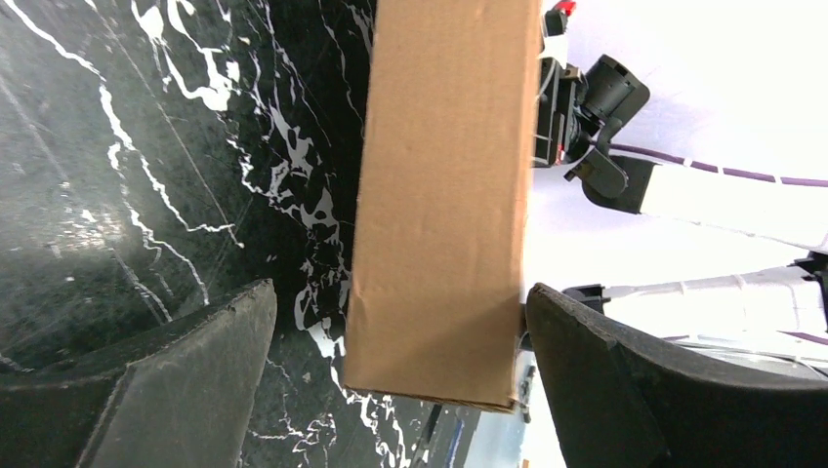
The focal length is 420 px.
- Compute the distance from the fingertips to the cardboard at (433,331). A rough figure will do. Say it as you would aloud.
- two centimetres
